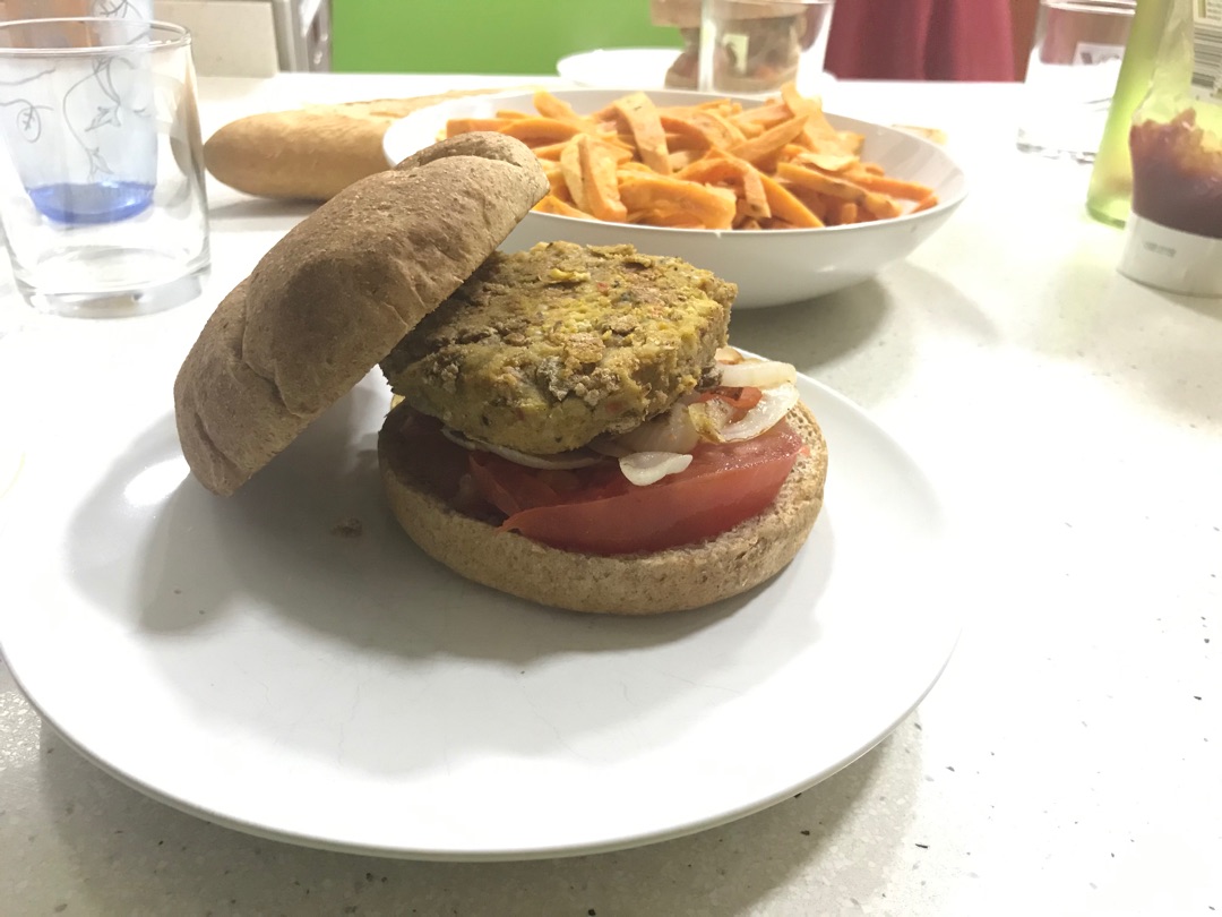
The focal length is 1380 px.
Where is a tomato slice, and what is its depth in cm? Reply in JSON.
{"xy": [605, 493], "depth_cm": 33.7}
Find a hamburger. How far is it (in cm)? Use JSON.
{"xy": [517, 393], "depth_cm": 33.0}
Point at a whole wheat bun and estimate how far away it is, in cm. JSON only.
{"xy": [612, 572], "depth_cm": 32.8}
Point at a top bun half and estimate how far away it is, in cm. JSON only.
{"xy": [342, 299], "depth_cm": 31.0}
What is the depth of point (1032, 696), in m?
0.333
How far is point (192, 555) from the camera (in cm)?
33.9
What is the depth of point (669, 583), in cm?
33.0
